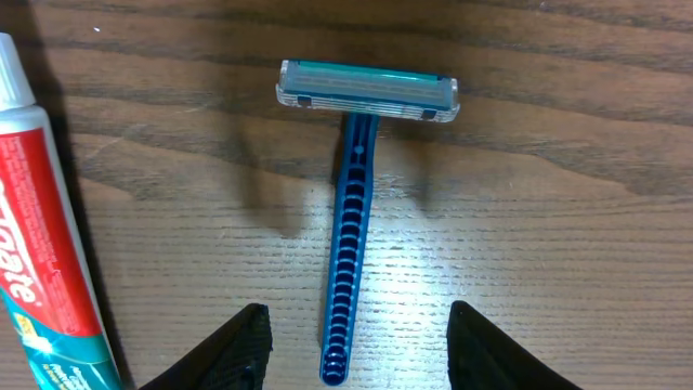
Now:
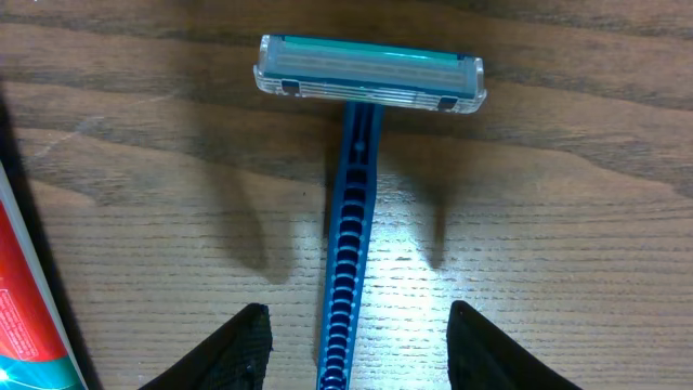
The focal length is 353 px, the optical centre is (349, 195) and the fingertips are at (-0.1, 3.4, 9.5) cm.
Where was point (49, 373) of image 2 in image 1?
[85, 348]
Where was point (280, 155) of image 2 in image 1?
[292, 157]
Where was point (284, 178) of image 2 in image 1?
[295, 176]
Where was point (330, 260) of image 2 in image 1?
[334, 248]
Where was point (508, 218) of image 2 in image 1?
[486, 212]
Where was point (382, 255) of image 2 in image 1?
[378, 244]
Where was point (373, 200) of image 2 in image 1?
[370, 196]
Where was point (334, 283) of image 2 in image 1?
[336, 270]
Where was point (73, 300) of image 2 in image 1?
[107, 285]
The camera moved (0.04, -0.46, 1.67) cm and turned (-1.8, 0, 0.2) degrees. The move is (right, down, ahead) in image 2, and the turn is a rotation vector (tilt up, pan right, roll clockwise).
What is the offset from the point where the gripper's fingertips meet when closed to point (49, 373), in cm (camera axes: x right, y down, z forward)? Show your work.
Same point in image 1: (85, 348)
Lens distortion: small
Without the rotation = (85, 348) rotated by (1.8, 0, -0.2) degrees = (89, 336)
Shift in x = 89 - 49 = 40 px
Pixels from centre = 89 - 349 = -260 px
Depth = (focal length * move right - pixels from centre * move ahead) / shift = (353 * 0.04 - (-260) * 1.67) / 40 = (14.12 - (-434.2)) / 40 = 448.32 / 40 = 11.2 cm
Right of the camera = (x - centre x) * depth / focal length = (49 - 349) * 11.2 / 353 = -9.5 cm
Down from the camera = (y - centre y) * depth / focal length = (373 - 195) * 11.2 / 353 = 5.6 cm
From the fingertips = (right, down, depth) - fingertips = (-9.5, 5.6, 11.2) - (-0.1, 3.4, 9.5) = (-9.4, 2.2, 1.7) cm
Between the fingers? no
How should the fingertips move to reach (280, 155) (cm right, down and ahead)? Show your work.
Same point in image 1: (292, 157)
Lens distortion: small
Without the rotation = (292, 157) rotated by (1.8, 0, -0.2) degrees = (292, 146)
Shift in x = 292 - 280 = 12 px
Pixels from centre = 292 - 349 = -57 px
Depth = (focal length * move right - pixels from centre * move ahead) / shift = (353 * 0.04 - (-57) * 1.67) / 12 = (14.12 - (-95.19)) / 12 = 109.31 / 12 = 9.1 cm
Right of the camera = (x - centre x) * depth / focal length = (280 - 349) * 9.1 / 353 = -1.8 cm
Down from the camera = (y - centre y) * depth / focal length = (155 - 195) * 9.1 / 353 = -1.0 cm
From the fingertips = (right, down, depth) - fingertips = (-1.8, -1.0, 9.1) - (-0.1, 3.4, 9.5) = (-1.7, -4.4, -0.4) cm
Between the fingers? no
